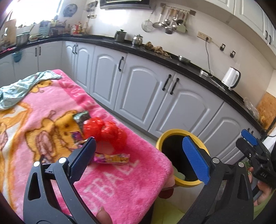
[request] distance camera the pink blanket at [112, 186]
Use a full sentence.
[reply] From the lens, the pink blanket at [112, 186] is about 0.178 m away.
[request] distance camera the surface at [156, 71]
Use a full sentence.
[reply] From the lens, the surface at [156, 71] is about 0.706 m away.
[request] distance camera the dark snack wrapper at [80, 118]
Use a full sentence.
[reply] From the lens, the dark snack wrapper at [80, 118] is about 0.272 m away.
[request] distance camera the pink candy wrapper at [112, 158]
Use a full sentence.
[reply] From the lens, the pink candy wrapper at [112, 158] is about 0.221 m away.
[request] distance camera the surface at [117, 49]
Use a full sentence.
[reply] From the lens, the surface at [117, 49] is about 0.766 m away.
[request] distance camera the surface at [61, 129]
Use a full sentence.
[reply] From the lens, the surface at [61, 129] is about 0.237 m away.
